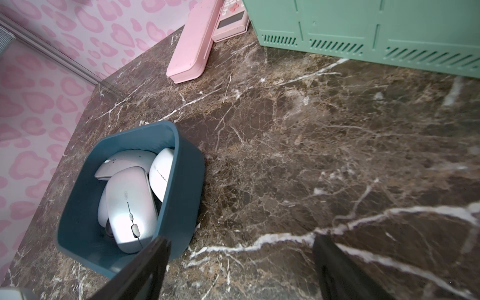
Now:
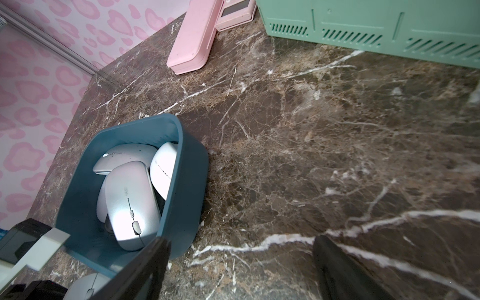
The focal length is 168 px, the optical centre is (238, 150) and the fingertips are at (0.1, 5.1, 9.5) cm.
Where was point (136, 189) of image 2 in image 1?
[135, 194]
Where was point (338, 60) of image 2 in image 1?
[325, 67]
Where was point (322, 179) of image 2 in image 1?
[310, 180]
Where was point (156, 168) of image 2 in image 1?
[155, 172]
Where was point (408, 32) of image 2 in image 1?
[386, 42]
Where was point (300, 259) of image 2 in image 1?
[291, 257]
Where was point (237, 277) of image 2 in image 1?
[231, 277]
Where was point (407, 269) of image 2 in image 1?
[390, 264]
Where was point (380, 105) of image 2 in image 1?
[363, 109]
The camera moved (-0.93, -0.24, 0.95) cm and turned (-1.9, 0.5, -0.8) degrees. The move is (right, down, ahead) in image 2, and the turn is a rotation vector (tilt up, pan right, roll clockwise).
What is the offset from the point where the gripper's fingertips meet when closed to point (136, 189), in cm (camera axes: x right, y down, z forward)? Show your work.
Match in image 1: (135, 194)
Lens distortion: small
Corrected for the turn = (135, 194) rotated by (1.9, -0.5, 0.8) degrees = (133, 187)
Disparity in x = 133 - 136 = -3 px, too small to triangulate
Estimated depth ≈ 22.5 cm
Right of the camera ≈ -13.6 cm
Down from the camera ≈ 4.9 cm
From the fingertips = (right, down, depth) - fingertips = (-13.6, 4.9, 22.5) - (0.1, 5.1, 9.5) = (-13.7, -0.2, 13.0) cm
Would closing now pinch that exact spot? no
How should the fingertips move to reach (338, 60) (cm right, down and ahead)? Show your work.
Match in image 1: (325, 67)
Lens distortion: small
Corrected for the turn = (325, 67) rotated by (1.9, -0.5, 0.8) degrees = (326, 62)
Disparity in x = 326 - 338 = -12 px
Pixels from centre = 326 - 238 = 88 px
Depth = (focal length * move right - pixels from centre * move ahead) / disparity = (168 * (-0.93) - 88 * 0.95) / (-12) = (-156.24 - 83.6) / (-12) = -239.84 / (-12) = 20.0 cm
Right of the camera ≈ 11.9 cm
Down from the camera ≈ -10.1 cm
From the fingertips = (right, down, depth) - fingertips = (11.9, -10.1, 20.0) - (0.1, 5.1, 9.5) = (11.8, -15.2, 10.5) cm
Would closing now pinch that exact spot? no
